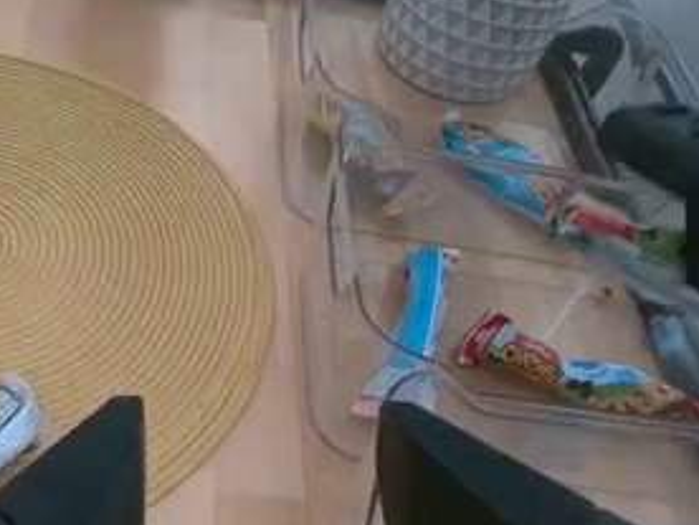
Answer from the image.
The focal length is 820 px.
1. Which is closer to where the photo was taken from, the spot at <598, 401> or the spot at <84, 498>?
The spot at <84, 498>.
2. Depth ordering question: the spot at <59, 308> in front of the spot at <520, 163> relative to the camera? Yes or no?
Yes.
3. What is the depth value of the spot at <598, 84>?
0.752m.
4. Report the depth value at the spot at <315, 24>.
0.713m.
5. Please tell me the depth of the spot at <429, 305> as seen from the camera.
0.493m.
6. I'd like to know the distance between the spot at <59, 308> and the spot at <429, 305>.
0.212m.
